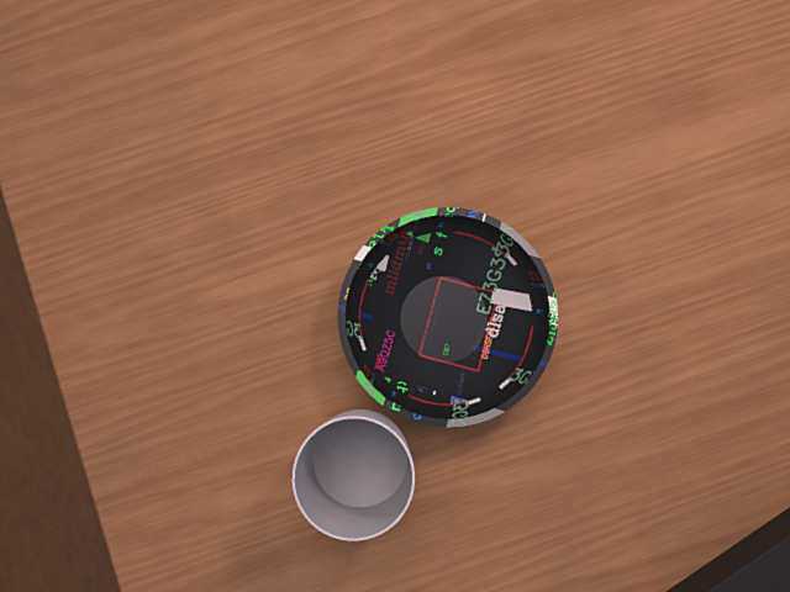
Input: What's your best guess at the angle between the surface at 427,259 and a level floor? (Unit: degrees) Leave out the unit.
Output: 37
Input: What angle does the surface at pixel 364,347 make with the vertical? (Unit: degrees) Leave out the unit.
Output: 40
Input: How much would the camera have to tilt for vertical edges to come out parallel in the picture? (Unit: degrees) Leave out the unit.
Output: 85
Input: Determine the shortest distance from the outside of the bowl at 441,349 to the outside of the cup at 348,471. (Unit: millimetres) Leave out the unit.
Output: 6
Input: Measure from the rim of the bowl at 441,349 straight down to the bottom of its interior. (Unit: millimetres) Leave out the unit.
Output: 34
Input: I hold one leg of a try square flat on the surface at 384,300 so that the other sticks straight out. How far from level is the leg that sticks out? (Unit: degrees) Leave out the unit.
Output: 53
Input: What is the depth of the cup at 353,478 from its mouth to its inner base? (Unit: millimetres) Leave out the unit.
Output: 74
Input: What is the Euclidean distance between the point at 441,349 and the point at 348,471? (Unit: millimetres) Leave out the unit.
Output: 92
